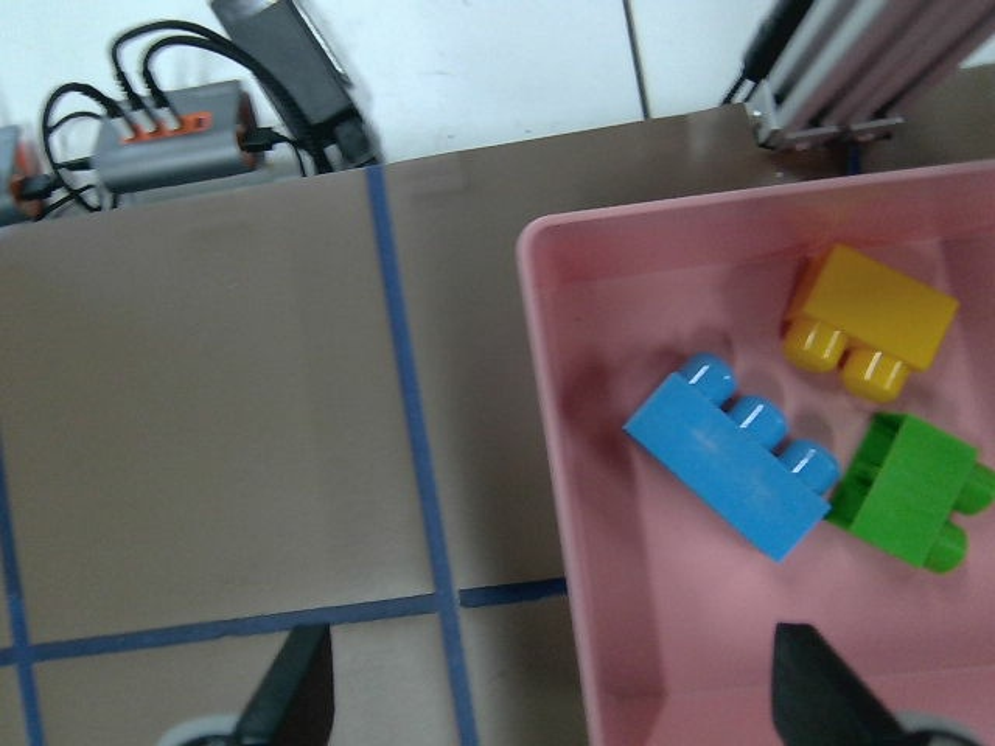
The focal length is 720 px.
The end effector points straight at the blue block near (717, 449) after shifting 8.8 cm right and 0.2 cm up.
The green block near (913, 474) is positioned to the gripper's right.
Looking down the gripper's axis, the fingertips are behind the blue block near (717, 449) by 18.3 cm.
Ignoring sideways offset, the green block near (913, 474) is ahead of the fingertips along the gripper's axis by 18.0 cm.
